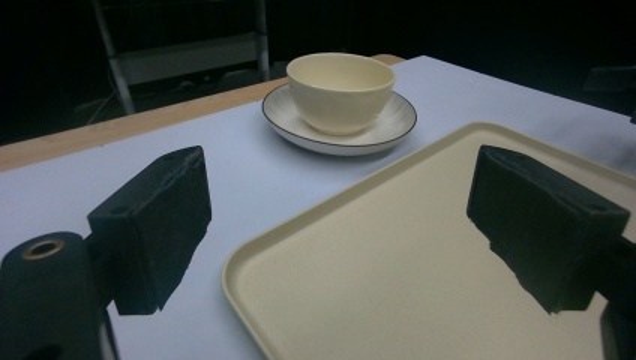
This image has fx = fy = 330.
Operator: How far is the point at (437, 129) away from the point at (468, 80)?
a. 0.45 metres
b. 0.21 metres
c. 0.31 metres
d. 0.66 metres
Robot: b
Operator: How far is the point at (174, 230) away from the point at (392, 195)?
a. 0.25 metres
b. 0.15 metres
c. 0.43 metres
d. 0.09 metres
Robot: a
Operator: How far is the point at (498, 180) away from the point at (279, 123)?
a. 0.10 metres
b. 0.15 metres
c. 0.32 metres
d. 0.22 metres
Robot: c
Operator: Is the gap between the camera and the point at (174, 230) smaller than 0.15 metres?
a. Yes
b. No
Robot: a
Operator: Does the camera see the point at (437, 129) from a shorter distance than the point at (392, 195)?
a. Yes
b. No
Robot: b
